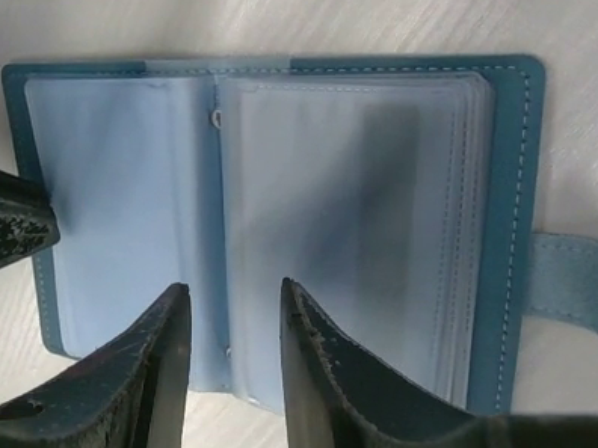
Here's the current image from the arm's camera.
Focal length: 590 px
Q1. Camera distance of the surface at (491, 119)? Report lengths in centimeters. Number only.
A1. 13.5

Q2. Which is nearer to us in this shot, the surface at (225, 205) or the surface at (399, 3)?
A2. surface at (399, 3)

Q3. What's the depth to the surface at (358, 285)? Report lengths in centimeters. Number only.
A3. 15.7

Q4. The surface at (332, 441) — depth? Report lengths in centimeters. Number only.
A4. 7.0

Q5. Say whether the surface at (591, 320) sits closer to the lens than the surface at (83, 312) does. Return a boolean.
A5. True

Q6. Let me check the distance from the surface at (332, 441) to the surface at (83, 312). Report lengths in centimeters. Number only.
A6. 14.7

